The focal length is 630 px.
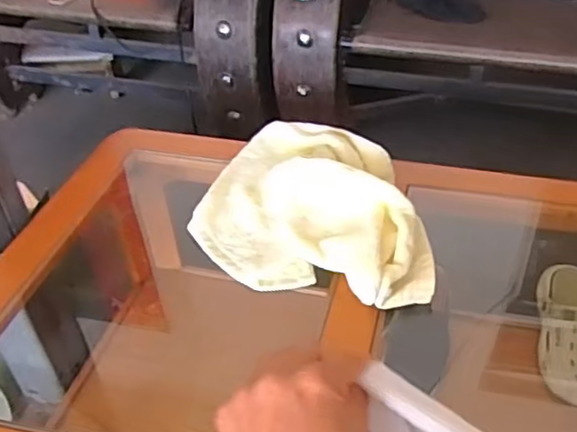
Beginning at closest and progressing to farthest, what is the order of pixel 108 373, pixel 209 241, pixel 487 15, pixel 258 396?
pixel 258 396 < pixel 209 241 < pixel 108 373 < pixel 487 15

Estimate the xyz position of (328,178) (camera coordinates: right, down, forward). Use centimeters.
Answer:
(5.3, -4.3, 76.3)

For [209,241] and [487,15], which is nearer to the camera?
[209,241]

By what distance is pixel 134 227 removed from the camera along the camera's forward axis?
3.629 ft

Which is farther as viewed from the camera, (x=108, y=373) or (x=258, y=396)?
(x=108, y=373)

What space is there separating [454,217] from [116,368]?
2.257 ft

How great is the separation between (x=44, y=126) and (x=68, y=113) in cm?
8.0

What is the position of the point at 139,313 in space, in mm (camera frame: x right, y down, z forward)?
(-255, 175, 1133)

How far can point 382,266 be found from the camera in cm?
66.7

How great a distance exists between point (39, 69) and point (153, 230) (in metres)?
0.804

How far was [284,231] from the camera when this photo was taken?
75.7 centimetres

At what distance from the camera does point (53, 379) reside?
3.208 ft

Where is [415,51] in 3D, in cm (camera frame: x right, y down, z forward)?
(25.7, -32.1, 124.1)

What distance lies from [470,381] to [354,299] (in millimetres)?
427

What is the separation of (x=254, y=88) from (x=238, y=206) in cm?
63.0

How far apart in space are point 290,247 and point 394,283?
0.138 m

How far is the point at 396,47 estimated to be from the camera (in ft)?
4.123

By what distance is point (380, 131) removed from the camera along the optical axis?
1.516 meters

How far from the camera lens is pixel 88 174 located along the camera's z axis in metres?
0.887

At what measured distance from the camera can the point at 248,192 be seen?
0.832m

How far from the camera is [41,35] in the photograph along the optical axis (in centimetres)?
156.9

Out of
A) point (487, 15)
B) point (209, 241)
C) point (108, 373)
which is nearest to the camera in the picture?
point (209, 241)
